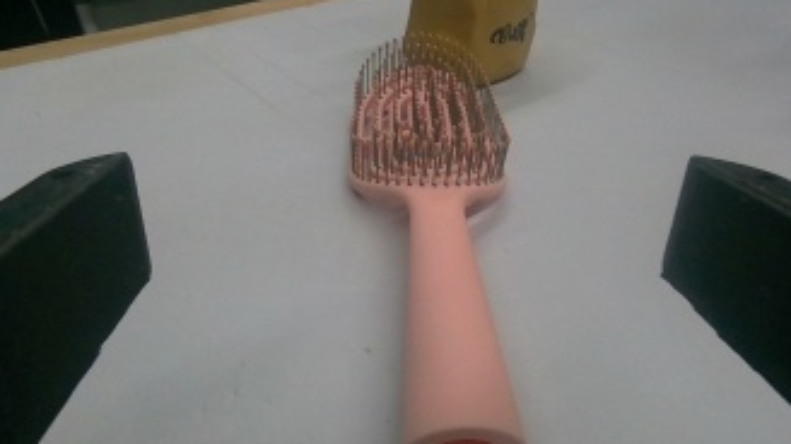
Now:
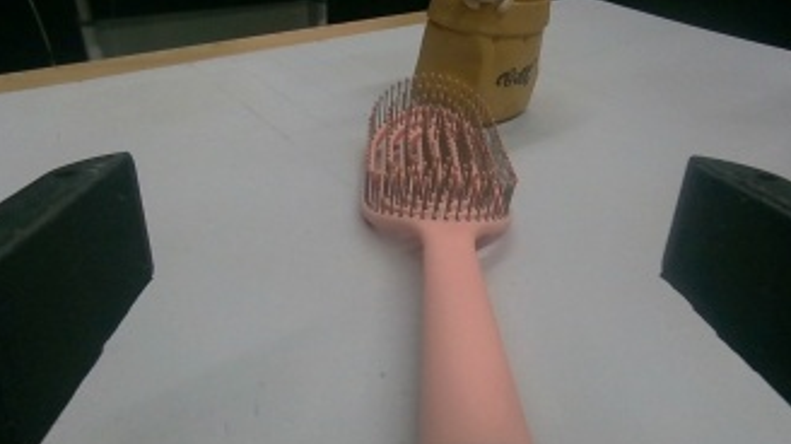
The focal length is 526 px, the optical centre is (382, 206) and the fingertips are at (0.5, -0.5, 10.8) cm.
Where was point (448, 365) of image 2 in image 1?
[432, 340]
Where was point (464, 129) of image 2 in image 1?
[455, 90]
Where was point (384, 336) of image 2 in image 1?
[371, 310]
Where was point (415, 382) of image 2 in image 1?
[400, 358]
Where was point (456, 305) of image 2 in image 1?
[442, 276]
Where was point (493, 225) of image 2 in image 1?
[484, 190]
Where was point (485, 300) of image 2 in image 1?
[475, 270]
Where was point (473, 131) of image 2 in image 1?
[466, 92]
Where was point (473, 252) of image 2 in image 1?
[463, 219]
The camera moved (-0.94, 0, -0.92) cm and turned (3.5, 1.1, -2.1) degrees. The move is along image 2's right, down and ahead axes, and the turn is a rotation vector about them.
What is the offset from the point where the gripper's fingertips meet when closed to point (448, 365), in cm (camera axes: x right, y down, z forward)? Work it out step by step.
Same point in image 1: (432, 340)
Lens distortion: small
With the camera's turn undone = (432, 340) rotated by (-3.5, -1.1, 2.1) degrees = (417, 376)
Disparity in x = 417 - 448 = -31 px
Pixels from centre = 417 - 382 = 35 px
Depth = (focal length * move right - pixels from centre * move ahead) / disparity = (526 * (-0.94) - 35 * (-0.92)) / (-31) = (-494.44 - (-32.2)) / (-31) = -462.24 / (-31) = 14.9 cm
Right of the camera = (x - centre x) * depth / focal length = (448 - 382) * 14.9 / 526 = 1.9 cm
Down from the camera = (y - centre y) * depth / focal length = (365 - 206) * 14.9 / 526 = 4.5 cm
From the fingertips = (right, down, depth) - fingertips = (1.9, 4.5, 14.9) - (0.5, -0.5, 10.8) = (1.4, 5.0, 4.1) cm
Would closing now pinch that exact spot? no
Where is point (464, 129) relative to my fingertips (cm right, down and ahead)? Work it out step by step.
Same point in image 1: (455, 90)
Lens distortion: small
With the camera's turn undone = (455, 90) rotated by (-3.5, -1.1, 2.1) degrees = (448, 126)
Disparity in x = 448 - 464 = -16 px
Pixels from centre = 448 - 382 = 66 px
Depth = (focal length * move right - pixels from centre * move ahead) / disparity = (526 * (-0.94) - 66 * (-0.92)) / (-16) = (-494.44 - (-60.72)) / (-16) = -433.72 / (-16) = 27.1 cm
Right of the camera = (x - centre x) * depth / focal length = (464 - 382) * 27.1 / 526 = 4.2 cm
Down from the camera = (y - centre y) * depth / focal length = (129 - 206) * 27.1 / 526 = -4.0 cm
From the fingertips = (right, down, depth) - fingertips = (4.2, -4.0, 27.1) - (0.5, -0.5, 10.8) = (3.7, -3.5, 16.3) cm
Would closing now pinch that exact spot? no
